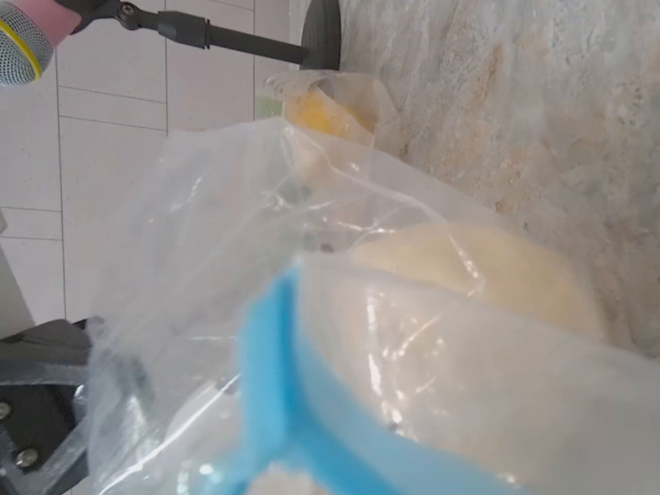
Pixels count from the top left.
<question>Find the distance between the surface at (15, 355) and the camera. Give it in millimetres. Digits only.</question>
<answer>228</answer>
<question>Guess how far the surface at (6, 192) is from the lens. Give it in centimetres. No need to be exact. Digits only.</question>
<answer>78</answer>
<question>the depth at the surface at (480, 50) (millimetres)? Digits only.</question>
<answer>233</answer>
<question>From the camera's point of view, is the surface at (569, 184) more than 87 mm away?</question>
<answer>yes</answer>
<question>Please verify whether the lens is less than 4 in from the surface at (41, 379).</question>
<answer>no</answer>
